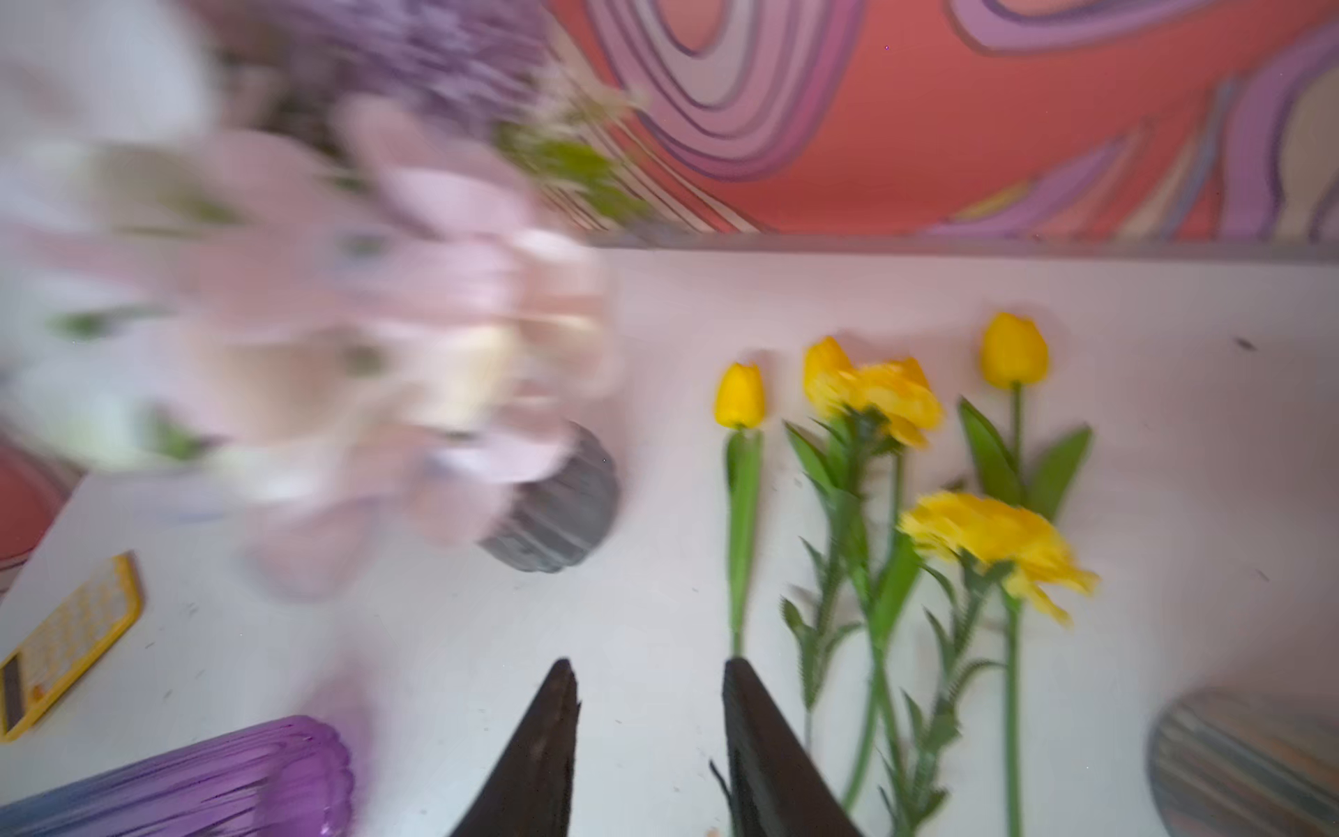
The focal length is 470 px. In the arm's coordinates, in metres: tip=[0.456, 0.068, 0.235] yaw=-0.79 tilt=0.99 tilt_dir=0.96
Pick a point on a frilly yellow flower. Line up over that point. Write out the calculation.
Frilly yellow flower: at (955, 524)
Going straight down, the gripper lands at: (739, 691)
Error right in the picture ≈ 0.117 m
Error up in the picture ≈ 0.068 m
Picture right, in the arm's axes = (cos(yaw), sin(yaw)) = (cos(-0.79), sin(-0.79)) = (0.704, -0.710)
Picture up, in the arm's axes = (-sin(yaw), cos(yaw)) = (0.710, 0.704)
Move = error right × picture right + error up × picture up = 0.117 × (0.704, -0.710) + 0.068 × (0.710, 0.704) = (0.131, -0.035) m
Target = tip + move = (0.456, 0.068) + (0.131, -0.035) = (0.587, 0.033) m
Distance to move = √(0.131² + (-0.035)²) = 0.136 m
Lined up before the move (within 0.02 m)? 0.136 ≥ 0.02, so no
